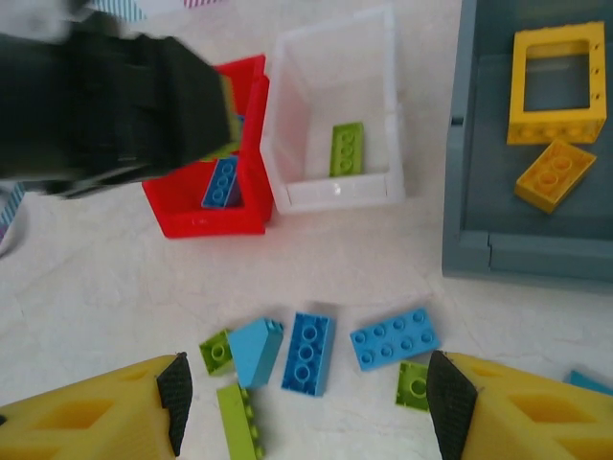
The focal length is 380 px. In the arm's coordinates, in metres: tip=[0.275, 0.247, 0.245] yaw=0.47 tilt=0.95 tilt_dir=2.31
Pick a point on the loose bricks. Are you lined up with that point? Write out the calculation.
Loose bricks: pixel (306, 352)
Where the gripper would land if lowered vertically: (410, 397)
Offset right in the picture ≈ -0.080 m
Offset up in the picture ≈ 0.037 m
Picture right, in the arm's axes = (cos(yaw), sin(yaw)) = (cos(0.47), sin(0.47)) = (0.892, 0.453)
Picture up, in the arm's axes = (-sin(yaw), cos(yaw)) = (-0.453, 0.892)
Move = offset right × picture right + offset up × picture up = -0.080 × (0.892, 0.453) + 0.037 × (-0.453, 0.892) = (-0.088, -0.003) m
New position = tip + move = (0.275, 0.247) + (-0.088, -0.003) = (0.187, 0.244) m
Distance to move = √((-0.088)² + (-0.003)²) = 0.088 m
Lined up (within 0.02 m)? 0.088 ≥ 0.02, so no
